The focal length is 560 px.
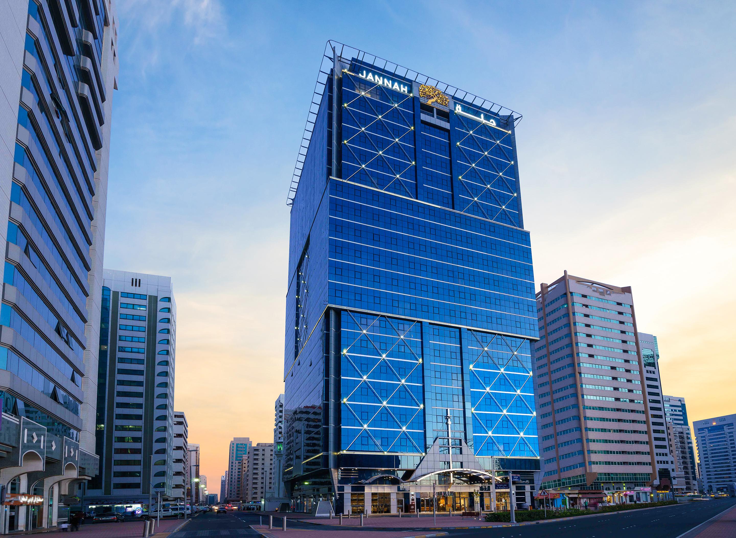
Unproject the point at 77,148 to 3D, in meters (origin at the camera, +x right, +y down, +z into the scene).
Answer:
(-35.28, -14.67, 68.56)

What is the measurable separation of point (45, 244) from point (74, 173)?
1395cm

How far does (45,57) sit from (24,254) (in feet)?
63.4

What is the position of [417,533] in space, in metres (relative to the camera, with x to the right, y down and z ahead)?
(4.04, 21.58, 46.12)

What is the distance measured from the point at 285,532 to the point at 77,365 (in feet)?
128

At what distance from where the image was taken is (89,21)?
71.4 metres

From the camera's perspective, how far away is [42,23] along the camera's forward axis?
5338cm

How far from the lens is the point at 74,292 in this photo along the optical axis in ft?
226

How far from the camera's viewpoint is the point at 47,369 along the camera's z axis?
56938 mm

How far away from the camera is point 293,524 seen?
215 feet

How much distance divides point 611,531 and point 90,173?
2919 inches

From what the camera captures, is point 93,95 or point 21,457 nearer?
point 21,457

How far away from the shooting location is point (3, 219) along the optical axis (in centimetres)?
4503

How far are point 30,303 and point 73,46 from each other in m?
30.4

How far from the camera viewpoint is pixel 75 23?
2537 inches

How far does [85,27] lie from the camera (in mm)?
72250

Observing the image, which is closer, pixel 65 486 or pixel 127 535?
pixel 127 535

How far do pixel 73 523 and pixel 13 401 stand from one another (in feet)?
69.9

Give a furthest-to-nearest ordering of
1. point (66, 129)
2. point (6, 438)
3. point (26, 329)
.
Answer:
point (66, 129)
point (26, 329)
point (6, 438)

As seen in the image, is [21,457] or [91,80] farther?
[91,80]

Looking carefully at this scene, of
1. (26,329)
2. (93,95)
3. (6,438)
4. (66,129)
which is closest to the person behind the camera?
(6,438)

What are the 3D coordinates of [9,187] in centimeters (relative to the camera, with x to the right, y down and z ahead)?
(-2939, -665, 4628)

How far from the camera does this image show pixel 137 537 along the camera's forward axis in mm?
43531
